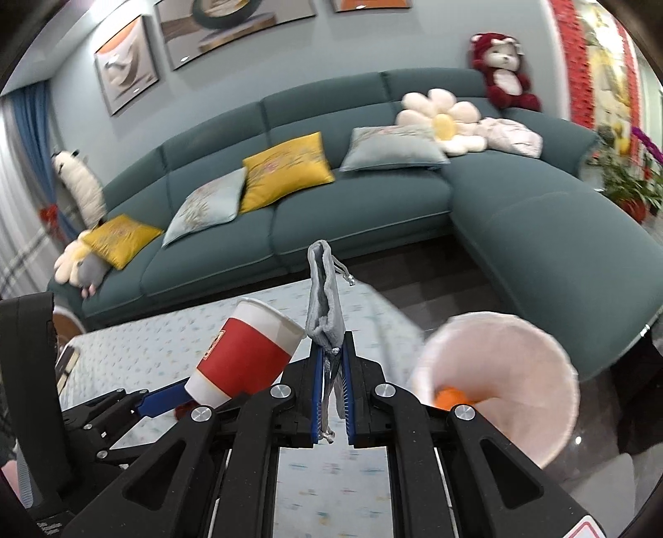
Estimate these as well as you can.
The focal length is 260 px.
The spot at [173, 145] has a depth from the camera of 48 inches.
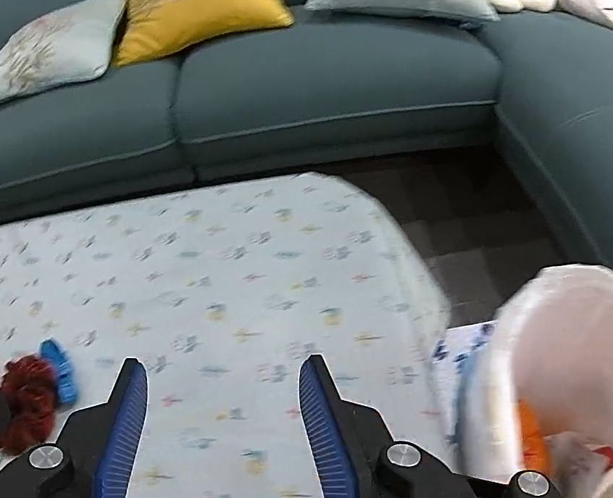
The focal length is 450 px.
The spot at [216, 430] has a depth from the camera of 12 inches.
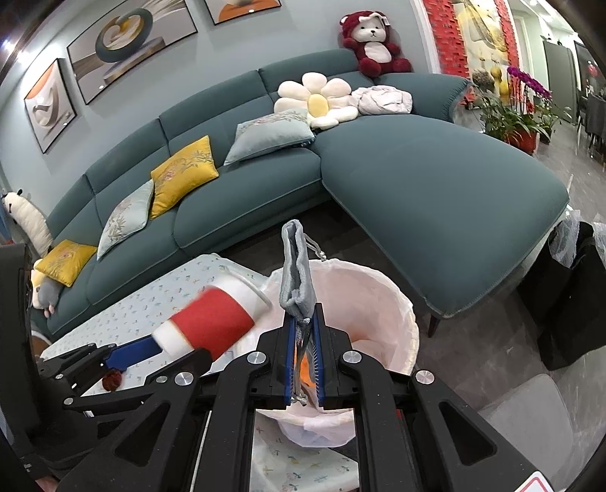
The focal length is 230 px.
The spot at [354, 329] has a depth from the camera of 18 inches.
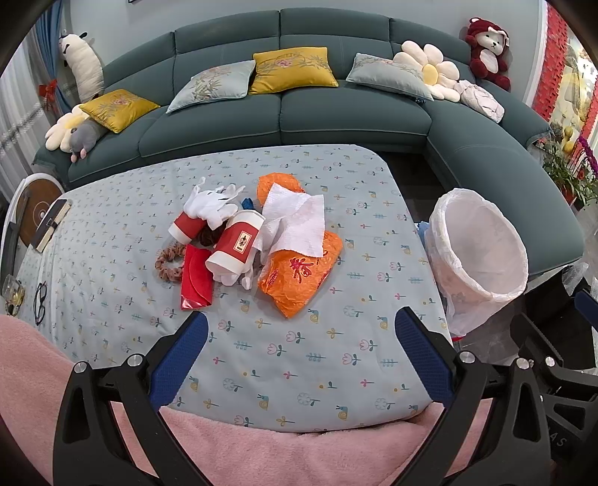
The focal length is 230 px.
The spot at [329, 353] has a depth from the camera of 11 inches.
